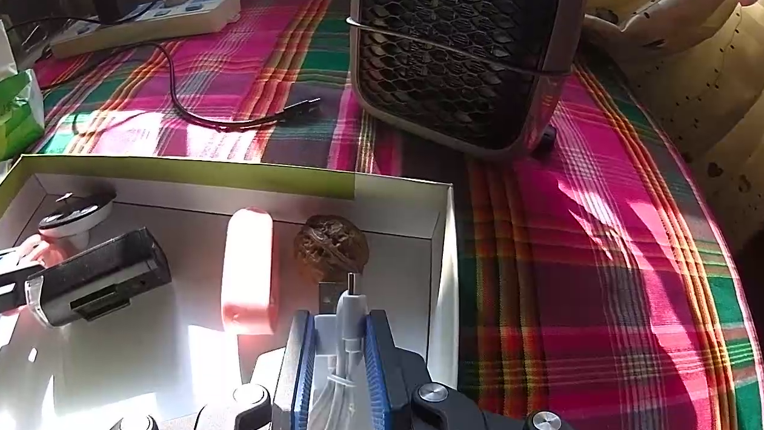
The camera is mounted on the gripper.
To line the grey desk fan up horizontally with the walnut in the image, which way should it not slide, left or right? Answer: right
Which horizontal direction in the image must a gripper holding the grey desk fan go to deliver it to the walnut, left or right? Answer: left
